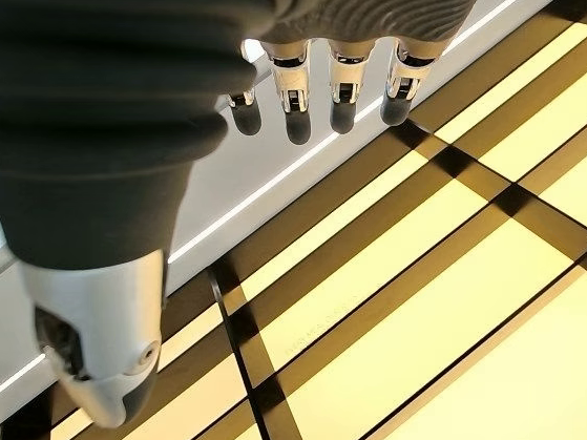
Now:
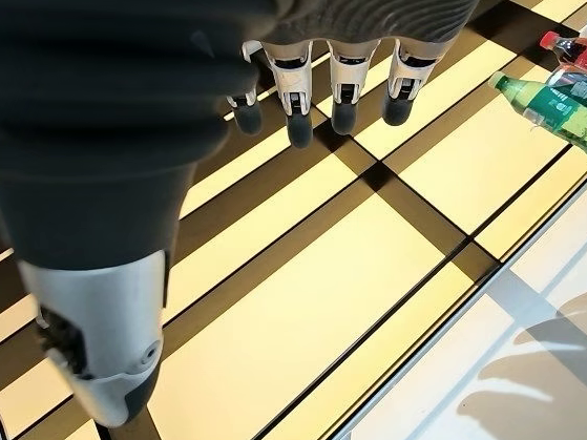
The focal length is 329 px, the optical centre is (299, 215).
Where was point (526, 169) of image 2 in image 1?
out of view
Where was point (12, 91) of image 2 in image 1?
on the gripper
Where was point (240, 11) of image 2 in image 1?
on the gripper
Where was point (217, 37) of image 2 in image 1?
on the gripper
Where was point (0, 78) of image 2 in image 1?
on the gripper
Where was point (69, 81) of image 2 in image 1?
on the gripper
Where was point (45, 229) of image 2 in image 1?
on the gripper
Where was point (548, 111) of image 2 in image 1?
out of view
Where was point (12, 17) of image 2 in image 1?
on the gripper
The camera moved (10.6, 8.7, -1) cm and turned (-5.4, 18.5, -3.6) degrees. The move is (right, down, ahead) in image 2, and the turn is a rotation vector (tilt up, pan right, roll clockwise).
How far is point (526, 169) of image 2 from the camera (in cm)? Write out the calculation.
In image 1: out of view, so can't triangulate
Depth by eye ≈ 68.5 cm
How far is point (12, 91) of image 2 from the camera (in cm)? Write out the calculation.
In image 1: it moves with the camera, so can't triangulate
Depth by eye ≈ 4.8 cm
